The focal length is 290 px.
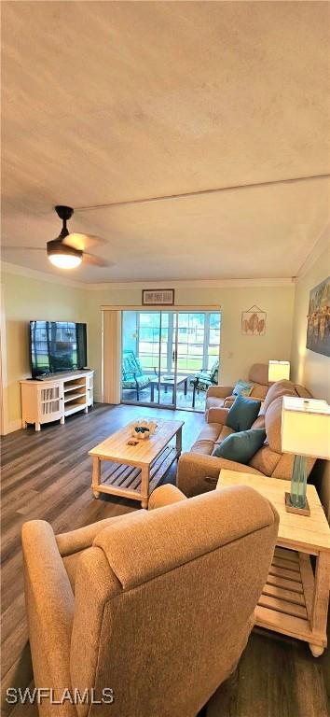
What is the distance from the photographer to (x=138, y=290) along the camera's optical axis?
5691 mm

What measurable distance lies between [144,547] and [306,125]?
163cm

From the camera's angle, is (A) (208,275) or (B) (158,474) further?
(A) (208,275)

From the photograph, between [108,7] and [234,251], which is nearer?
[108,7]

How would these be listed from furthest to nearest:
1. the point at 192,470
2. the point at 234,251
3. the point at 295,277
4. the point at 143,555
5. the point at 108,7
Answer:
the point at 295,277 → the point at 234,251 → the point at 192,470 → the point at 108,7 → the point at 143,555

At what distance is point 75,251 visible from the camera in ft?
7.06

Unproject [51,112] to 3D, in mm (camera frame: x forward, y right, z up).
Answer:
(1182, -456, 989)

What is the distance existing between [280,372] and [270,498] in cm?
242

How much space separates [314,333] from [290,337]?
2399mm

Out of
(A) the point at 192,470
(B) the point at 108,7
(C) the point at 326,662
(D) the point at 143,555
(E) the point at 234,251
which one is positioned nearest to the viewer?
(D) the point at 143,555

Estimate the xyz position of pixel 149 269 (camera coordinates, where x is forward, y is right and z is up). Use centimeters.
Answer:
(437, -23, 132)

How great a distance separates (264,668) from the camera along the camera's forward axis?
4.39ft

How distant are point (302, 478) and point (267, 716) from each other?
3.09 ft

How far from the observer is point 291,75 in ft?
3.23

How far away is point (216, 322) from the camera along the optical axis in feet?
23.4

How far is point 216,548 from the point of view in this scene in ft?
2.23

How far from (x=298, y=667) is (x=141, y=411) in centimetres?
437

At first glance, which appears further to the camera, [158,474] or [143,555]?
[158,474]

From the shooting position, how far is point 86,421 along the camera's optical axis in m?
4.86

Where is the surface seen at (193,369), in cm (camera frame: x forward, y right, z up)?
(751, 73, -27)

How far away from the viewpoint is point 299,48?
890 mm

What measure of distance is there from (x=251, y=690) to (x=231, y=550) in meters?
1.12

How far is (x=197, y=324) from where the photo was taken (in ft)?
24.2
